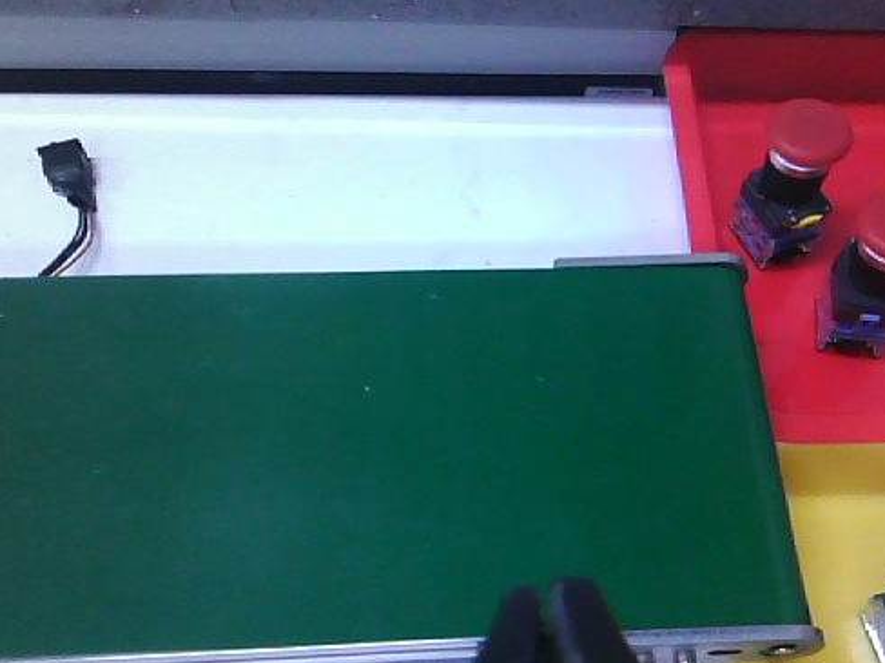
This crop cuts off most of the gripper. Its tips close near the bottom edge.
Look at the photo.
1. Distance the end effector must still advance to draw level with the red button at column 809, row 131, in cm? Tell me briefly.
31.2 cm forward.
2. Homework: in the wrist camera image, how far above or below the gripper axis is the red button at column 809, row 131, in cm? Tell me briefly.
Around 4.7 cm up, I think.
